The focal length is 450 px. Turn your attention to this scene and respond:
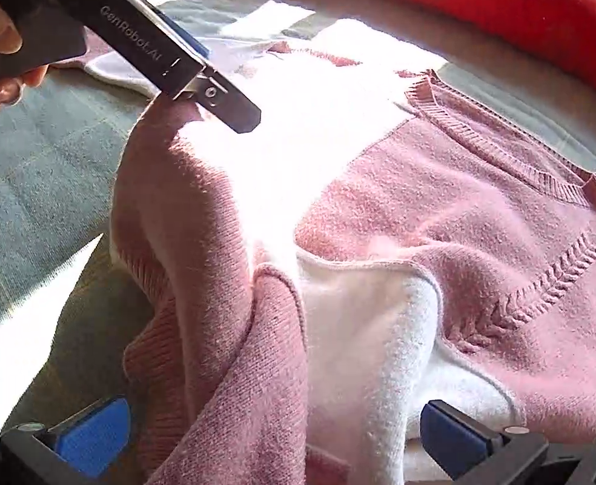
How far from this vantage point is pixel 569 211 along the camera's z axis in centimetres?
32.5

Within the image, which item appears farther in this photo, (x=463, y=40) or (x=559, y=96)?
(x=463, y=40)

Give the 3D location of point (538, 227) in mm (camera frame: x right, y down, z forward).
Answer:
(183, -16, 309)

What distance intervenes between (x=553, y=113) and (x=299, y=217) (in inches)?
13.58

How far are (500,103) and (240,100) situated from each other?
335mm

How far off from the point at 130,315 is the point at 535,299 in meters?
0.25

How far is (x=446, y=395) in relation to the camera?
0.18 meters

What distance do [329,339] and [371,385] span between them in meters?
0.05

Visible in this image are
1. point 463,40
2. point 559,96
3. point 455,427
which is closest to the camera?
point 455,427

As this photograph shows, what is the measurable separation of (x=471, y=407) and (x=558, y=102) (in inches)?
17.15

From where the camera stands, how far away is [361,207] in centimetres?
30.4

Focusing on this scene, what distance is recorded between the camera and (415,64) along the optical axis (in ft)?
1.55

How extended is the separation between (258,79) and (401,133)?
146 mm

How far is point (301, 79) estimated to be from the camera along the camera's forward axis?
0.42m

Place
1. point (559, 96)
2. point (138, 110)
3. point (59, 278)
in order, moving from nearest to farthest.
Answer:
point (59, 278)
point (138, 110)
point (559, 96)

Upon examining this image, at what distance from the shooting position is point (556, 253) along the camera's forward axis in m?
0.29

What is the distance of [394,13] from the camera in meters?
0.57

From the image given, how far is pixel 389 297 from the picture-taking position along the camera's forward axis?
0.719 ft

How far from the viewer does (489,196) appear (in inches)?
12.46

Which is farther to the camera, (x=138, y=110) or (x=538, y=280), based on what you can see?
(x=138, y=110)

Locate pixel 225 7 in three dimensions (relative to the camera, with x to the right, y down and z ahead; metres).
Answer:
(-0.097, -0.337, 0.573)

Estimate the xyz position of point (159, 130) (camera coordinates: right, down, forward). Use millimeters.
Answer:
(-62, -53, 196)

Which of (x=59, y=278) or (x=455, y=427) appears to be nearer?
(x=455, y=427)
